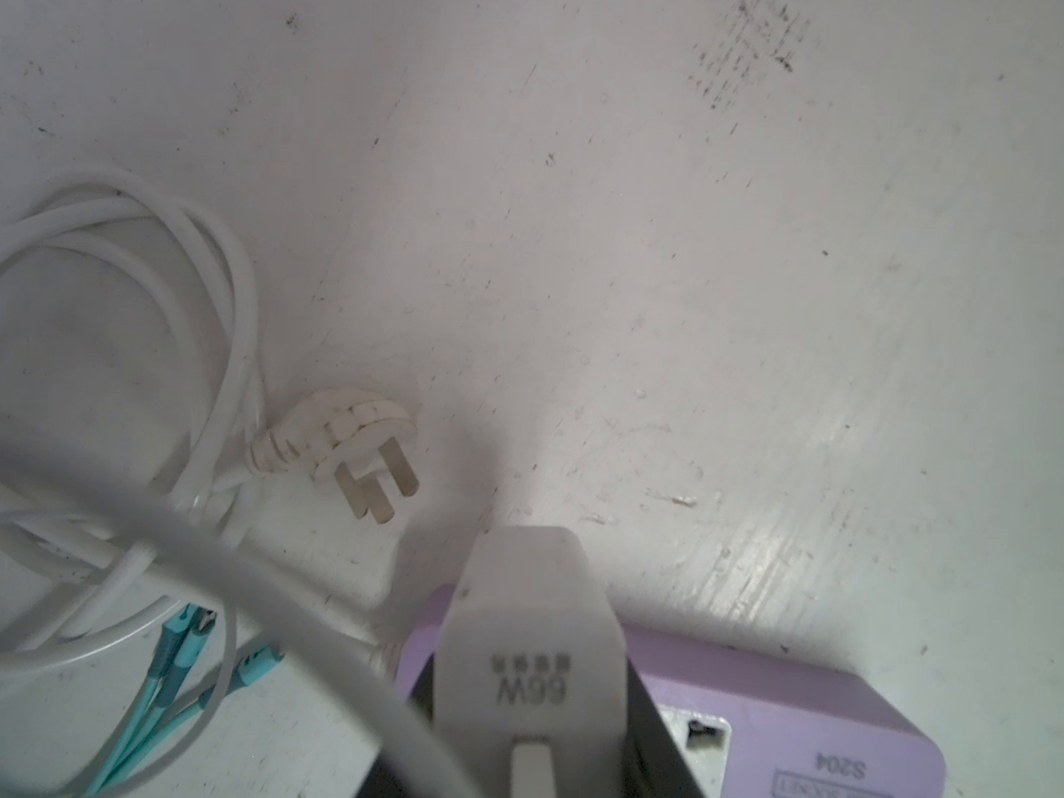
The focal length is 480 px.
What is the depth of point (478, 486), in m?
0.171
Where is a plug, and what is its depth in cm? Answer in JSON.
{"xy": [343, 430], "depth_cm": 15.4}
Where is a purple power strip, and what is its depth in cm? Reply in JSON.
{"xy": [833, 769], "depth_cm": 13.7}
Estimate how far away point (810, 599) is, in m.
0.166
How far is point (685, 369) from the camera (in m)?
0.169
